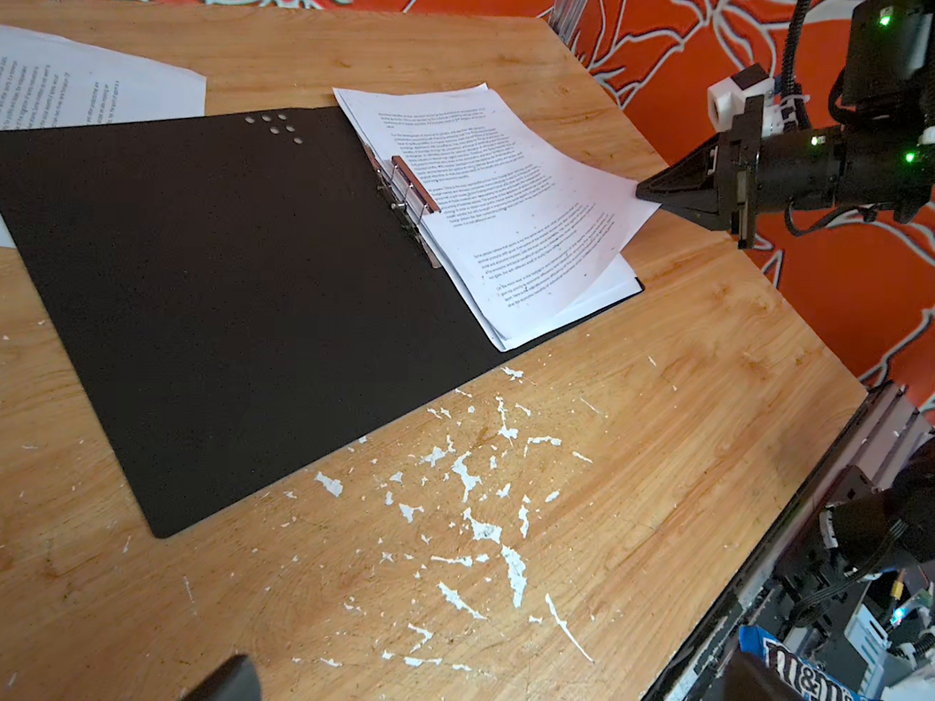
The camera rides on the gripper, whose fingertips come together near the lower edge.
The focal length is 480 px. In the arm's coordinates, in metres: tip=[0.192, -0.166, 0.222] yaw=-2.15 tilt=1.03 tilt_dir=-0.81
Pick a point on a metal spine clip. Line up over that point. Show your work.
Metal spine clip: pixel (409, 200)
Where the gripper would land: (349, 695)
Offset right in the image ~ 0.002 m
Offset up in the image ~ 0.371 m
Image right, in the arm's axes = (cos(yaw), sin(yaw)) = (cos(-2.15), sin(-2.15)) = (-0.547, -0.837)
Image up, in the arm's axes = (-sin(yaw), cos(yaw)) = (0.837, -0.547)
Move = offset right * image right + offset up * image up = 0.002 * (-0.547, -0.837) + 0.371 * (0.837, -0.547) = (0.309, -0.205) m
New position = tip + move = (0.192, -0.166) + (0.309, -0.205) = (0.501, -0.371) m
Distance to move = sqrt(0.309**2 + (-0.205)**2) = 0.371 m
Lined up to begin with (within 0.02 m)? 0.371 >= 0.02, so no
